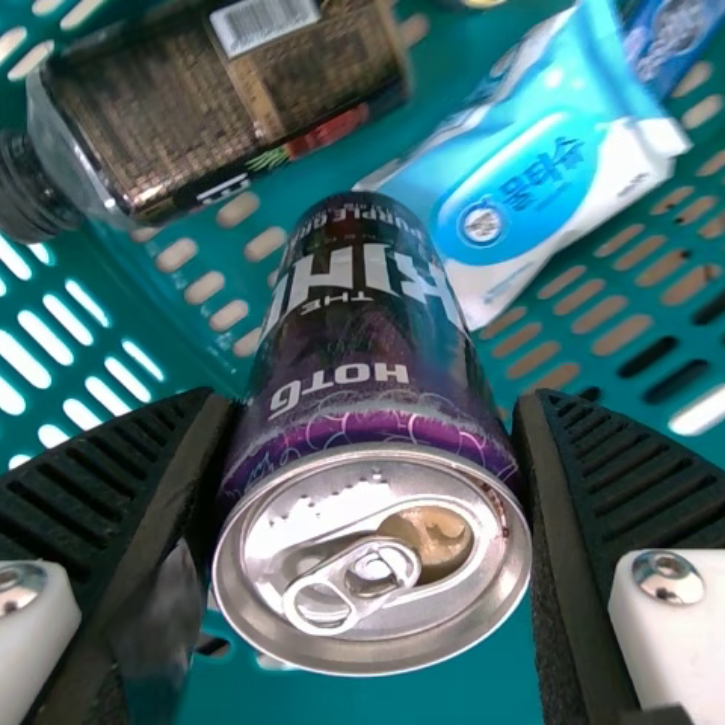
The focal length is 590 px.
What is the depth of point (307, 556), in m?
0.099
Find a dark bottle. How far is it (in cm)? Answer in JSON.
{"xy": [156, 117], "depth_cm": 19.8}
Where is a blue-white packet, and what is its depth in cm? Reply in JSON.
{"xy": [559, 139], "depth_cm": 23.4}
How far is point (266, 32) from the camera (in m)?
0.196
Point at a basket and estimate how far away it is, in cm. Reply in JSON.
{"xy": [713, 313], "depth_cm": 21.4}
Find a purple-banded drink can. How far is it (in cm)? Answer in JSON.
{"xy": [375, 550], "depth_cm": 9.9}
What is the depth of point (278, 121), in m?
0.206
